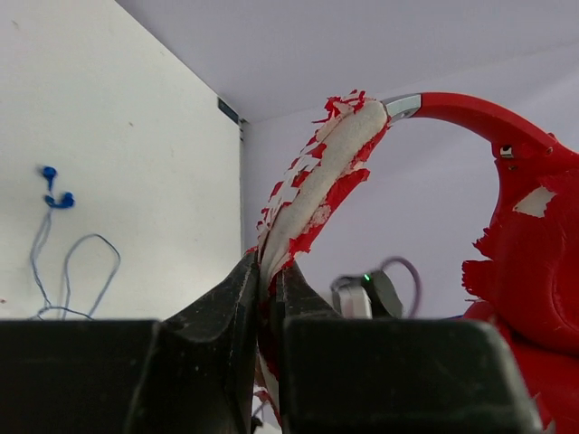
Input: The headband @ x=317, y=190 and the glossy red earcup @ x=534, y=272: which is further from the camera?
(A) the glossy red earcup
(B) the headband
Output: A
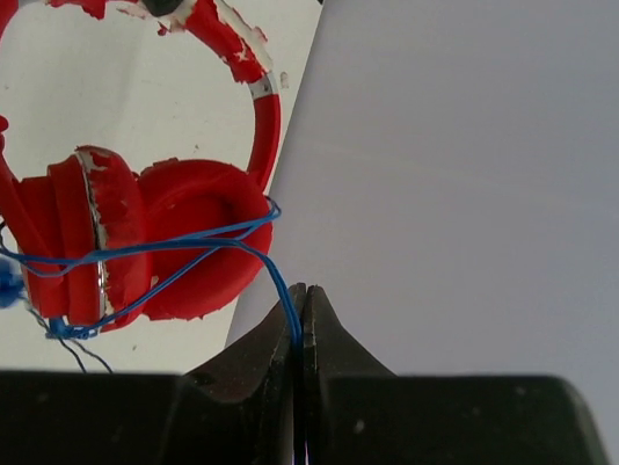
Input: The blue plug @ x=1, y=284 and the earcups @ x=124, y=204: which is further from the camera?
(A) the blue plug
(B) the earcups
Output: A
